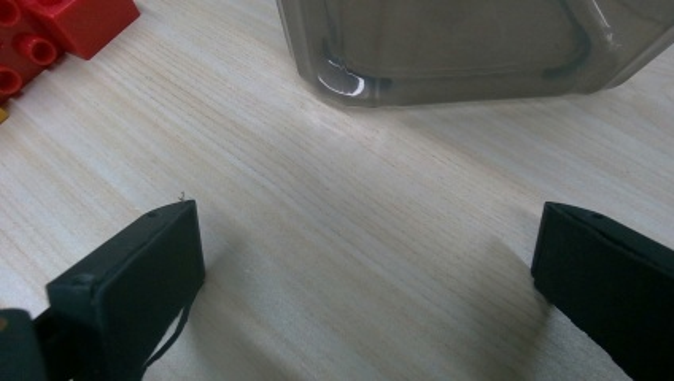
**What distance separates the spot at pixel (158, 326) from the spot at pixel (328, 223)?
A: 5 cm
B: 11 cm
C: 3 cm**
A

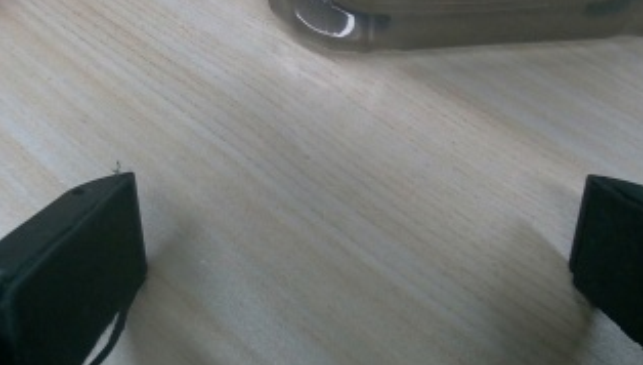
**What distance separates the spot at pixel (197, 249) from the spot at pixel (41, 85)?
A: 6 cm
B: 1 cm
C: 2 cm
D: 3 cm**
A

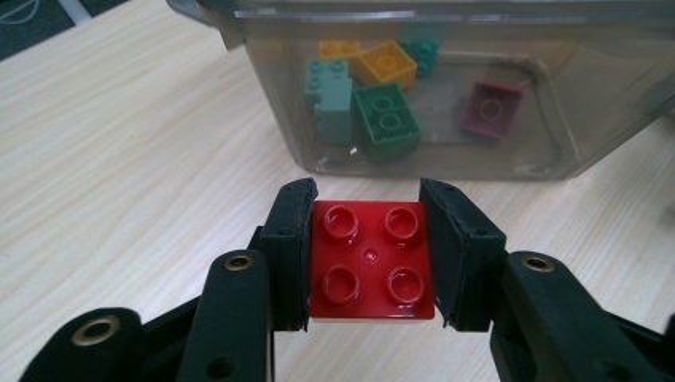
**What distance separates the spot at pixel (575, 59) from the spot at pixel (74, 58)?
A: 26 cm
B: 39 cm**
B

